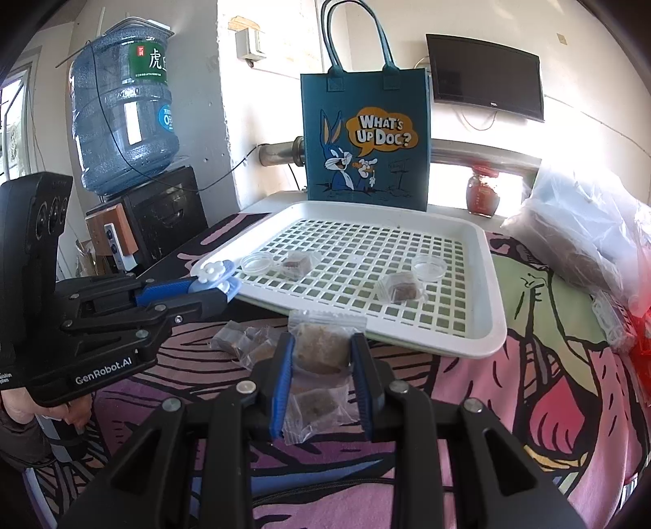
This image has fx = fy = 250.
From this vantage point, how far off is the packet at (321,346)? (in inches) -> Depth: 4.5 inches.
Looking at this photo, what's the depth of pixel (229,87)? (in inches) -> It's about 16.9 inches away.
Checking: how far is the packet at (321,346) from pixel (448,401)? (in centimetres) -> Roughly 11.0 centimetres.
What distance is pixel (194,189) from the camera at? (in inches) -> Estimated at 20.5 inches.
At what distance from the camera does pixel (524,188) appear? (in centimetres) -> About 35.9 centimetres from the camera.
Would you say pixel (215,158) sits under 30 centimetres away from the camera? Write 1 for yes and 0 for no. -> 0
